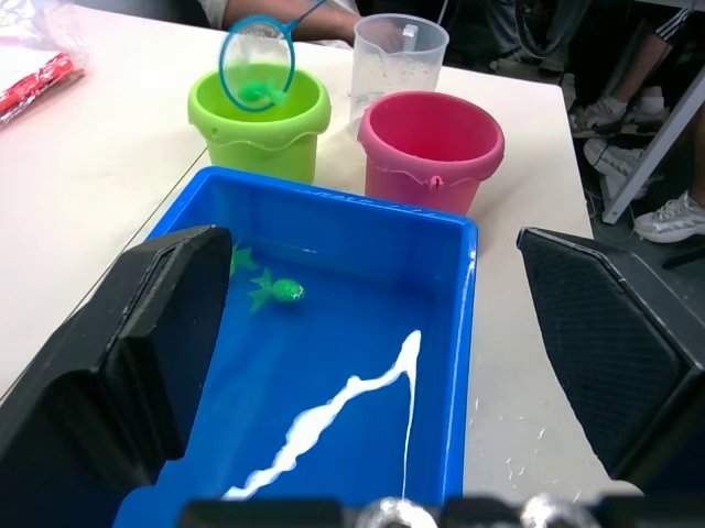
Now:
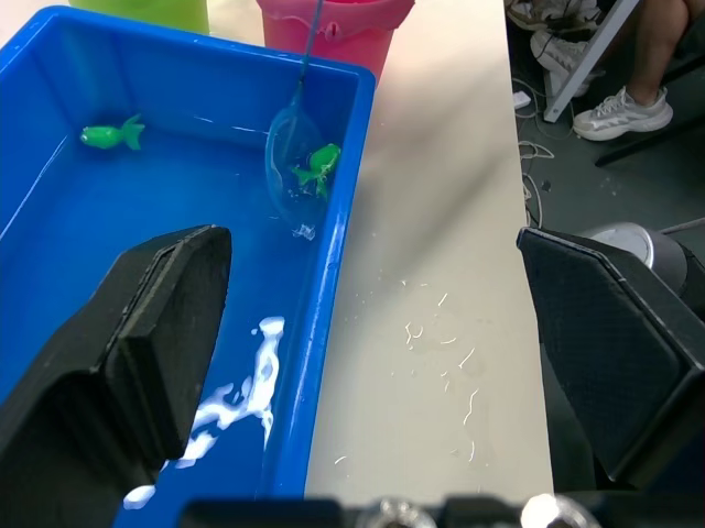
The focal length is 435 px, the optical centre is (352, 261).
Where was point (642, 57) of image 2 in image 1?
[703, 164]
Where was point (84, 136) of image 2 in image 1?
hidden
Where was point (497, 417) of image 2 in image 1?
out of view
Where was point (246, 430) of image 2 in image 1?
out of view
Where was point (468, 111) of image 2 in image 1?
hidden
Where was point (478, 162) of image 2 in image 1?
hidden
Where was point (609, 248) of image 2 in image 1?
on the gripper
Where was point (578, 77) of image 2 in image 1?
[636, 182]
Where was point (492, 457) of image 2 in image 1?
out of view
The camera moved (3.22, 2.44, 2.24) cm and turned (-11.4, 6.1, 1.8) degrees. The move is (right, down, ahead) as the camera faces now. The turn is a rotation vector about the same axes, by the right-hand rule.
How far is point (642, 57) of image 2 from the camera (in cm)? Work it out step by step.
Same point in image 1: (703, 164)
Lens distortion: too large to triangulate
Estimated depth: about 109.3 cm
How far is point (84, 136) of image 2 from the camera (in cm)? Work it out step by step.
Same point in image 1: hidden, so can't triangulate
Estimated depth: about 26.1 cm
